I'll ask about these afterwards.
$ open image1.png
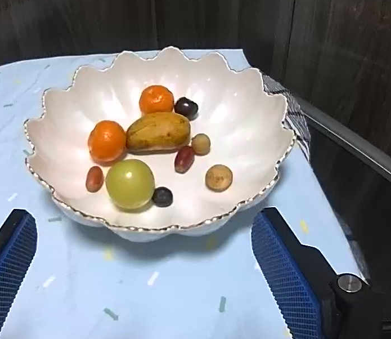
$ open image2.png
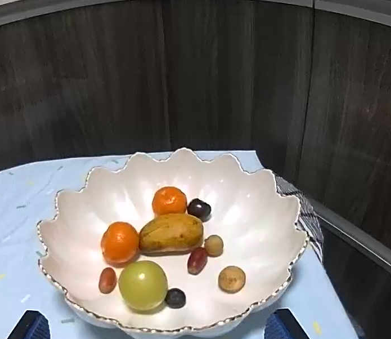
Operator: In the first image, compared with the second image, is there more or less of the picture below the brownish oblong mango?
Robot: more
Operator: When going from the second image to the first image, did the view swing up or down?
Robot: down
